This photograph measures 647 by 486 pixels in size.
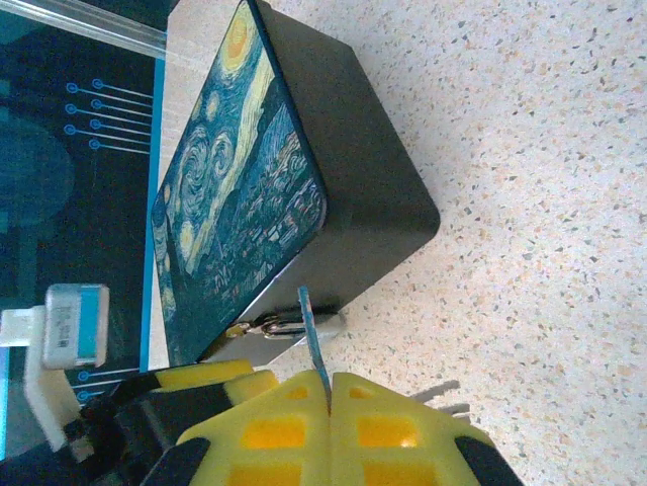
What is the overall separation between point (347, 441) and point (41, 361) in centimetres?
18.4

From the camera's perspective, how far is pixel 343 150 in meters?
0.201

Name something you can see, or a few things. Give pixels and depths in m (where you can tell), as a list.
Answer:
- key [313, 339]
- padlock [295, 326]: 0.262 m

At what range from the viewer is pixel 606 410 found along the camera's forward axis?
15.9 centimetres

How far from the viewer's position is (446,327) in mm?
221

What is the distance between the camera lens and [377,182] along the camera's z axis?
7.98 inches

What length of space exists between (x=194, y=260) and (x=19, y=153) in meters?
0.577

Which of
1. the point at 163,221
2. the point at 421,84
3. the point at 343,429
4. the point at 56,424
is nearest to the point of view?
the point at 343,429

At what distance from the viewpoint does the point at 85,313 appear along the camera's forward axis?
19.5cm

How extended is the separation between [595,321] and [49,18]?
0.868 m

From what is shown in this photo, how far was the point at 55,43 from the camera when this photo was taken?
0.679m

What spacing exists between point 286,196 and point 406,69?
0.413 ft

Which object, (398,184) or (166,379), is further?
(166,379)

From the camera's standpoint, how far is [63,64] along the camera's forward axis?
27.09 inches

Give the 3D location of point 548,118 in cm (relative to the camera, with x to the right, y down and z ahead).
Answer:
(10.4, -5.9, 18.2)

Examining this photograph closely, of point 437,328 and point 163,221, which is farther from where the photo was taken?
point 163,221

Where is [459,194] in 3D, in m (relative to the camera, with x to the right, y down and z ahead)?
(0.074, -0.029, 0.218)

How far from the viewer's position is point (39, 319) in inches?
7.45
